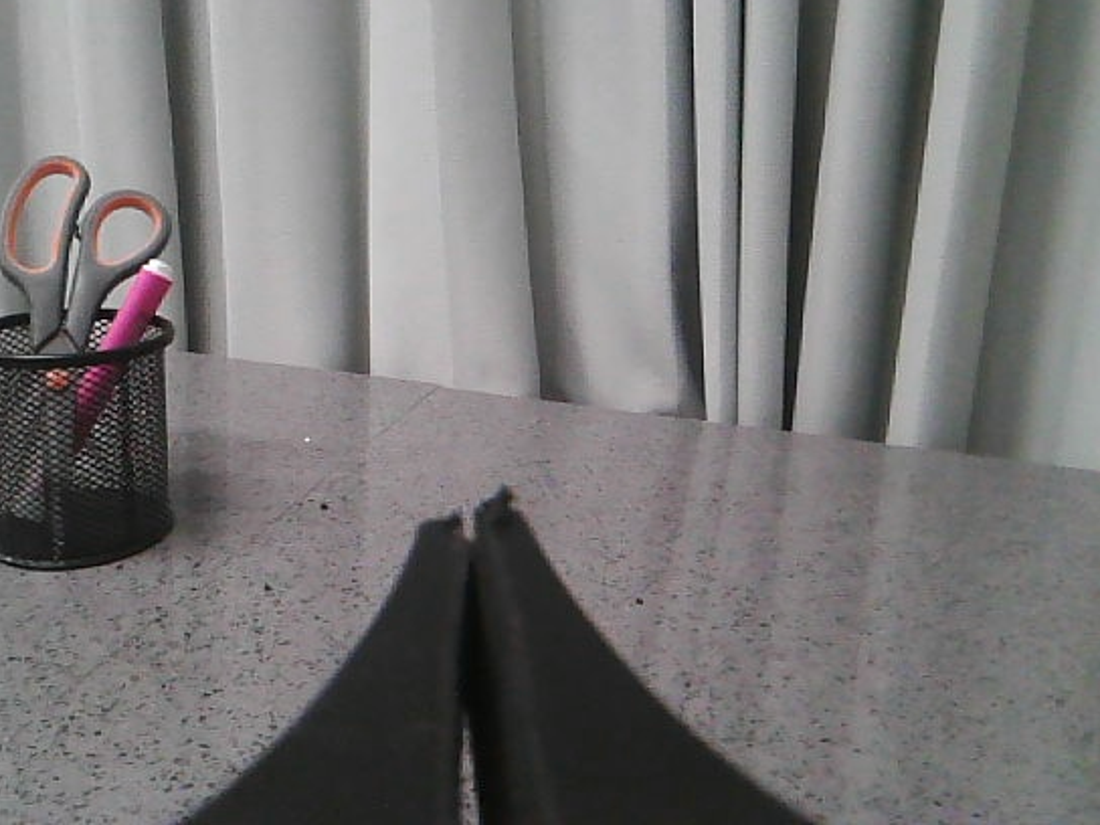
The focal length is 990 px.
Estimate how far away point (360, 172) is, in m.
0.75
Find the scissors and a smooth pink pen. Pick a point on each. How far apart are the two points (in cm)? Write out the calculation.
Scissors: at (57, 328), depth ≈ 47.1 cm
Smooth pink pen: at (152, 284), depth ≈ 46.6 cm
Difference across the image ≈ 5.1 cm
Depth difference = 47.1 - 46.6 = 0.5 cm
Straight-line distance = sqrt(difference across the image^2 + depth difference^2) = sqrt(5.1^2 + 0.5^2) = 5.1 cm
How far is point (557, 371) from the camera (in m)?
0.74
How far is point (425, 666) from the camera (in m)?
0.08
